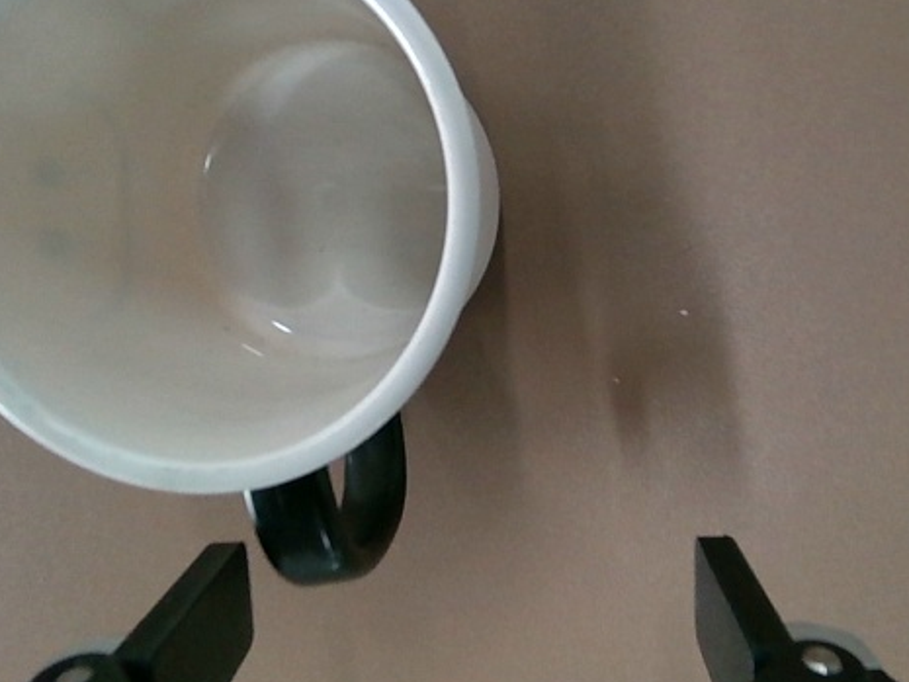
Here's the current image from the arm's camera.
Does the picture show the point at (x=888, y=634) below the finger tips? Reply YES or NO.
YES.
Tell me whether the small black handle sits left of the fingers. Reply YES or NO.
YES.
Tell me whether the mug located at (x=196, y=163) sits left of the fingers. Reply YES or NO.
YES.
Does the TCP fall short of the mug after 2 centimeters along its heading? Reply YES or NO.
YES.
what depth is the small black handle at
The camera is 14.3 centimeters from the small black handle.
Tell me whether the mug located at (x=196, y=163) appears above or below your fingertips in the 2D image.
In the 2D image, the mug located at (x=196, y=163) is above the fingertips.
